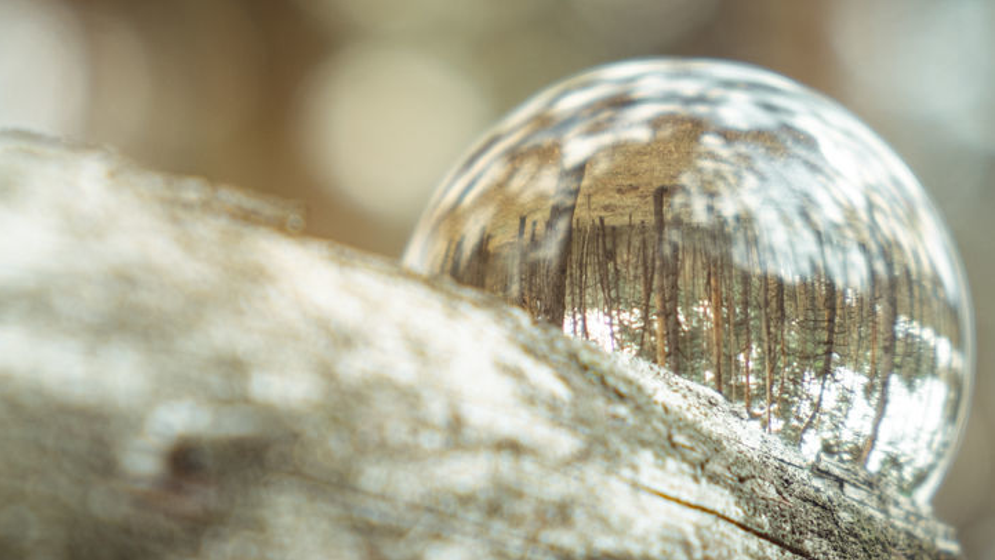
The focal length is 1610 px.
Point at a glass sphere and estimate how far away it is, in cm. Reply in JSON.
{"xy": [729, 250], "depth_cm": 21.8}
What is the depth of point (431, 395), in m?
0.171
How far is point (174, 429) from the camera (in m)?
0.153
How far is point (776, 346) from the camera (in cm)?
21.6
